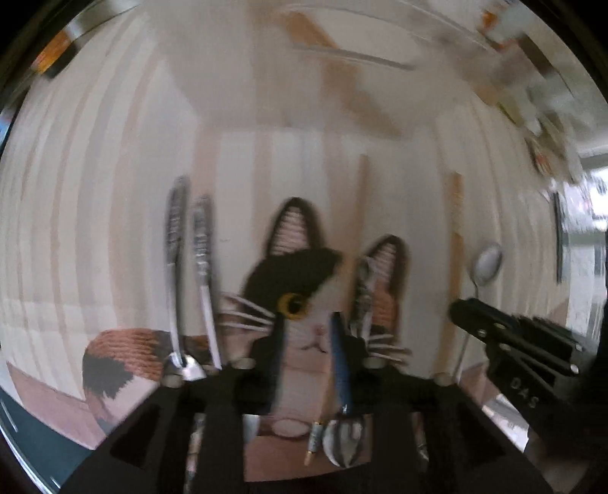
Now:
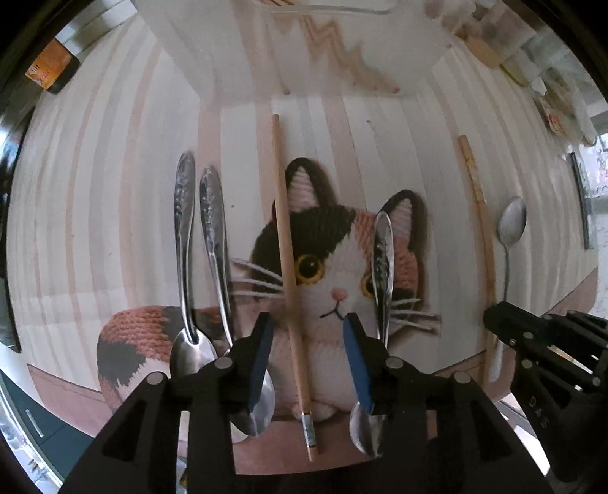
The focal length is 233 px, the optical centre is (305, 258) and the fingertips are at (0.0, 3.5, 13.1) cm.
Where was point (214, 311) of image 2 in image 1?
[203, 339]
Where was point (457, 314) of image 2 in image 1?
[424, 346]
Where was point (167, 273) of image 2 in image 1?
[156, 296]
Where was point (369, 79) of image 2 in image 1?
[373, 120]
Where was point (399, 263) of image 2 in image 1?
[377, 303]
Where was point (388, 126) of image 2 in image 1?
[383, 167]
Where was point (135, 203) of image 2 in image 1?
[125, 223]
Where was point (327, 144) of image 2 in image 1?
[323, 183]
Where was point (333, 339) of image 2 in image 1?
[313, 369]
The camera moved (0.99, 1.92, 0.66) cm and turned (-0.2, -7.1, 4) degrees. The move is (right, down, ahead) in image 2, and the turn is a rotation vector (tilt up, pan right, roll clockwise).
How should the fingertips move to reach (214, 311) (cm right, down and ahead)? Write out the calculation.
Match in image 1: (203, 339)
Lens distortion: too large to triangulate
Estimated depth ≈ 11.9 cm
Right of the camera ≈ -5.0 cm
Down from the camera ≈ 2.9 cm
Offset = (right, down, depth) - fingertips = (-5.0, 2.9, 11.9) - (0.0, 3.5, 13.1) = (-5.0, -0.6, -1.2) cm
Would the fingertips close on that exact spot? maybe
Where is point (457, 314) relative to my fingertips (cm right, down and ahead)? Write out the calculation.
Match in image 1: (424, 346)
Lens distortion: too large to triangulate
Estimated depth ≈ 13.0 cm
Right of the camera ≈ 10.3 cm
Down from the camera ≈ 3.8 cm
Offset = (right, down, depth) - fingertips = (10.3, 3.8, 13.0) - (0.0, 3.5, 13.1) = (10.3, 0.3, -0.1) cm
Would the fingertips close on that exact spot? no
